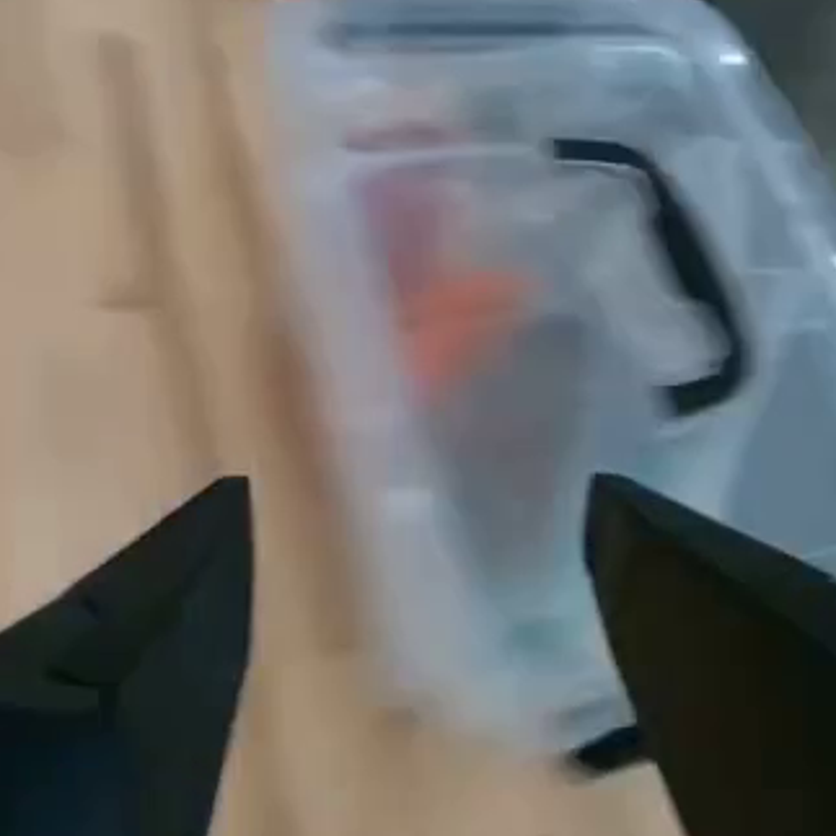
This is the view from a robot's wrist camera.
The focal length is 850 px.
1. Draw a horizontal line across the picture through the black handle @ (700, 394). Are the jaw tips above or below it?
Below.
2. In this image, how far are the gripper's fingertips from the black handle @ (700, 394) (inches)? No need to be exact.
7 in.
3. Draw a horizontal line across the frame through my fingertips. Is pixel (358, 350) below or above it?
Above.
